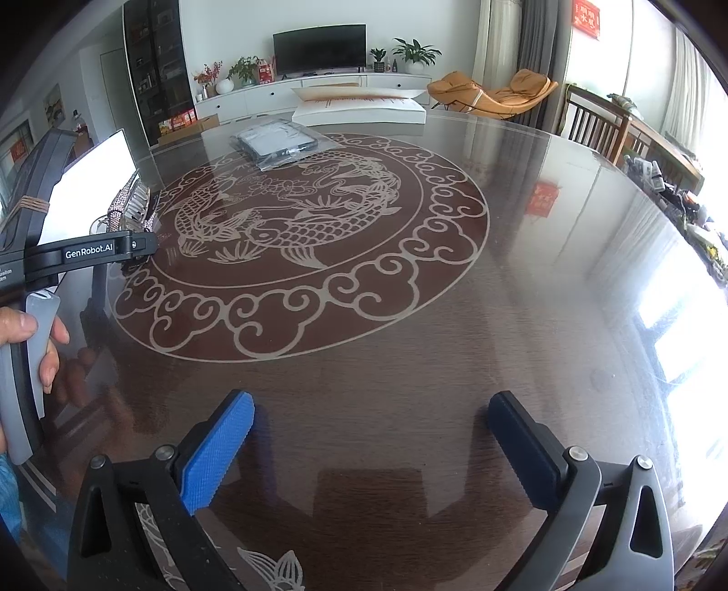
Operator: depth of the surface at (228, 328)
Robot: 139 millimetres.
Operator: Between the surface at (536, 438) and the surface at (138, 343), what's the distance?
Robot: 207 millimetres.
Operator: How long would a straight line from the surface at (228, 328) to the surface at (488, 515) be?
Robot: 155 millimetres.
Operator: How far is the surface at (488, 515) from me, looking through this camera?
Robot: 84 millimetres.
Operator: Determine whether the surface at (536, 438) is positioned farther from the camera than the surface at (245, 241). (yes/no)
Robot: No.
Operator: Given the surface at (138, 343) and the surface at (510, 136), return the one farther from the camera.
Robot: The surface at (510, 136).
